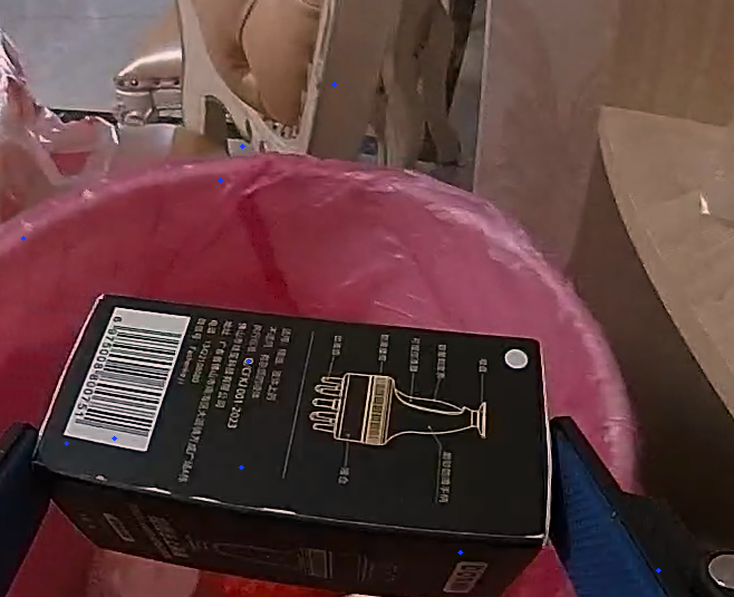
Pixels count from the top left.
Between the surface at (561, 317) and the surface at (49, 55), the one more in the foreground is the surface at (561, 317).
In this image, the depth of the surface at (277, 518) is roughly 9.8 cm.
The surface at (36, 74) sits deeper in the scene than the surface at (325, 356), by 207.3 cm.
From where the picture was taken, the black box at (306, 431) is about 10.7 cm away.
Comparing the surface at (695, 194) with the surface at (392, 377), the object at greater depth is the surface at (695, 194).
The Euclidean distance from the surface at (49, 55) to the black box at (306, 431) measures 267.6 cm.
